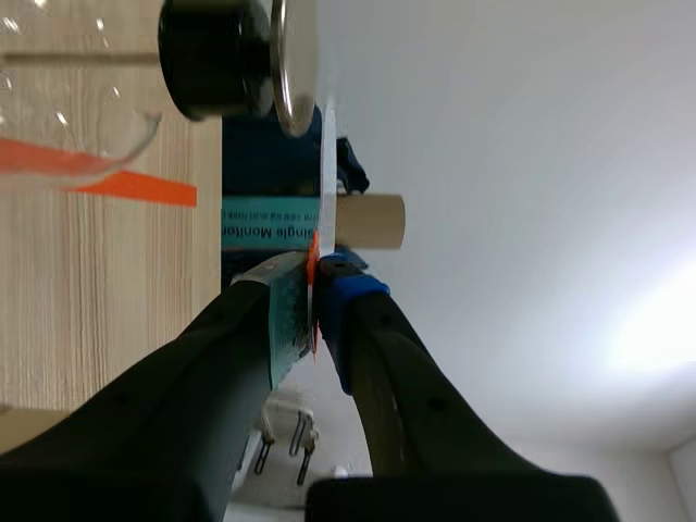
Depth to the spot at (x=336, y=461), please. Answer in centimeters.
232.5
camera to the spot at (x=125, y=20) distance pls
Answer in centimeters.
12.7
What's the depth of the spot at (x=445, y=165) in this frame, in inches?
40.3
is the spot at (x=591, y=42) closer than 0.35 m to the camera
No.
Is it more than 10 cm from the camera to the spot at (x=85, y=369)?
Yes.
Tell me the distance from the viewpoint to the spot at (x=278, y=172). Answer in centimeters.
51.8
